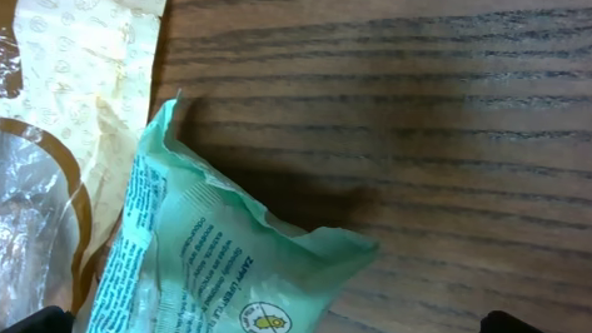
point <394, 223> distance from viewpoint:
0.124 m.
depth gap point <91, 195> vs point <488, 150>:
0.026 m.
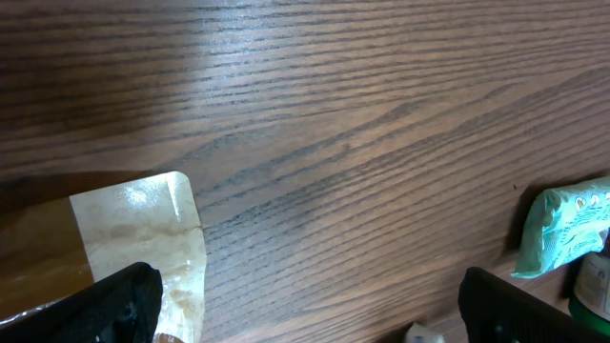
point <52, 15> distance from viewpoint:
0.105 m.
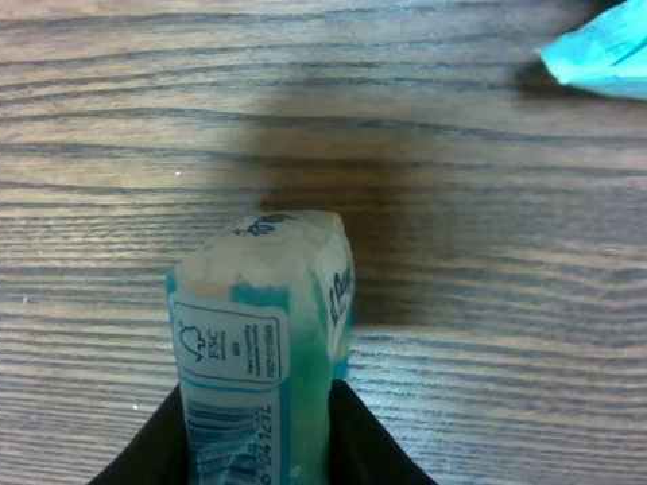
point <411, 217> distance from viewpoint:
0.108 m.
